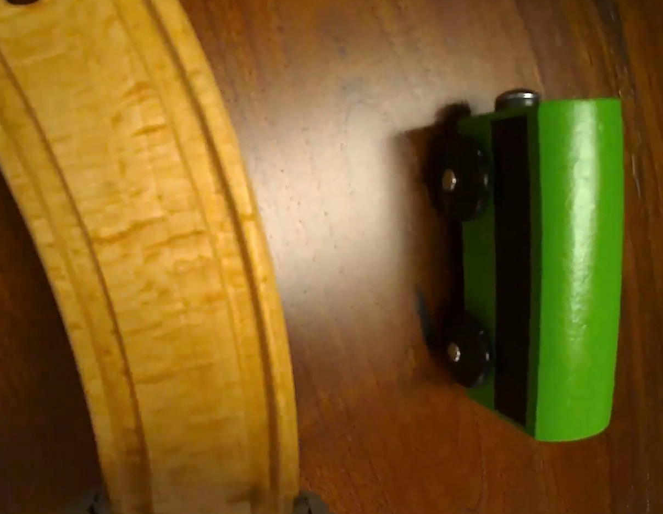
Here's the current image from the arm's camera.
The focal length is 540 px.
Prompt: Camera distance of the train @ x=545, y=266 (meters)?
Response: 0.116 m

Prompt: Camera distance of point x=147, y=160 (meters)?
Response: 0.093 m

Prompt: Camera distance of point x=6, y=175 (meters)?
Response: 0.088 m

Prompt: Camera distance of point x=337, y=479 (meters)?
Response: 0.146 m

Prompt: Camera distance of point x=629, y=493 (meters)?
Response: 0.185 m

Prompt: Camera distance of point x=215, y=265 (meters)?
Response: 0.098 m

